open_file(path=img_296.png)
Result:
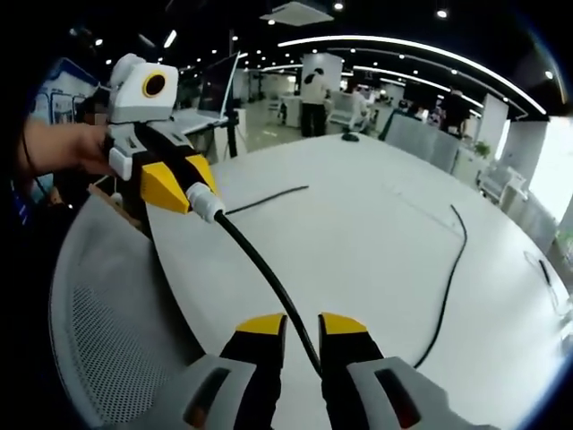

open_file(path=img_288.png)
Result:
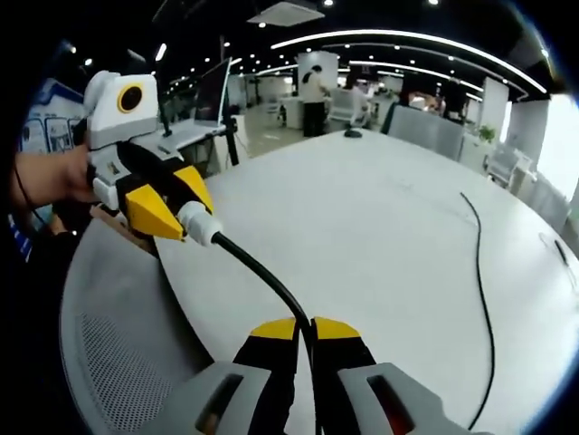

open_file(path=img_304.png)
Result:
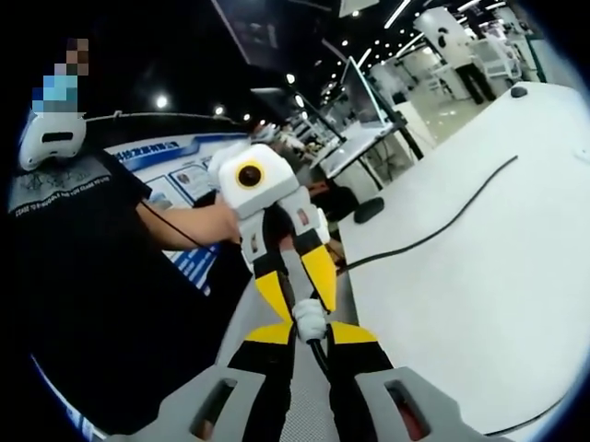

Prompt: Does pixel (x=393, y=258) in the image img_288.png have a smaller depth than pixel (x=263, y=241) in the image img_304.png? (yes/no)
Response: no

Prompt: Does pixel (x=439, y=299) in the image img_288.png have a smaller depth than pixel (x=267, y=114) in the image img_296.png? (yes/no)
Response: yes

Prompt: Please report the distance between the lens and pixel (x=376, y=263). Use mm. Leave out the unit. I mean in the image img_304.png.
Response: 364

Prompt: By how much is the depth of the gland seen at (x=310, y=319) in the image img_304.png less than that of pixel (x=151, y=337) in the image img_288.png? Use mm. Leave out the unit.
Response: 58

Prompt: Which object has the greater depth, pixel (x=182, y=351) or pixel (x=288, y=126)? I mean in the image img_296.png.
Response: pixel (x=288, y=126)

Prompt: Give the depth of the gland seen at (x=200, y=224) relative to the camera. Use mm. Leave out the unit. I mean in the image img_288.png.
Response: 110

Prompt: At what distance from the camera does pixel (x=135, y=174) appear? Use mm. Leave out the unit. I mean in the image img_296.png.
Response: 95

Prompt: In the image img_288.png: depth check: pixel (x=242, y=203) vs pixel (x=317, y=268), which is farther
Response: pixel (x=242, y=203)

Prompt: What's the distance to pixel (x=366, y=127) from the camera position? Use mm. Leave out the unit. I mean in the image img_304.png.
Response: 691

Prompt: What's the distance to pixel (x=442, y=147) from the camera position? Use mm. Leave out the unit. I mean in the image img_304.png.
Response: 463

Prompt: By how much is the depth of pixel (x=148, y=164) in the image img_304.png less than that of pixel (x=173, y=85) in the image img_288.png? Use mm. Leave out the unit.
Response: 1786

